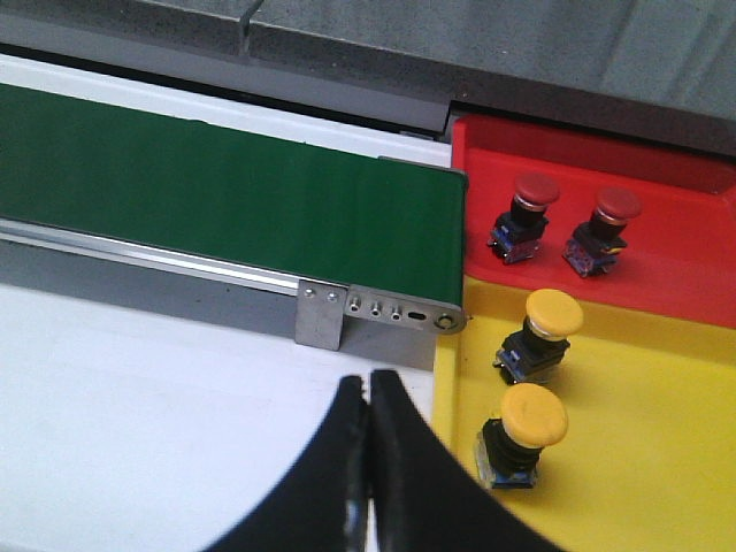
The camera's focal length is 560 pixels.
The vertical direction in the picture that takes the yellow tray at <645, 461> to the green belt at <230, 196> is up.
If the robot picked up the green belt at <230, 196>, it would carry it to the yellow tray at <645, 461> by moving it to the right in the frame.
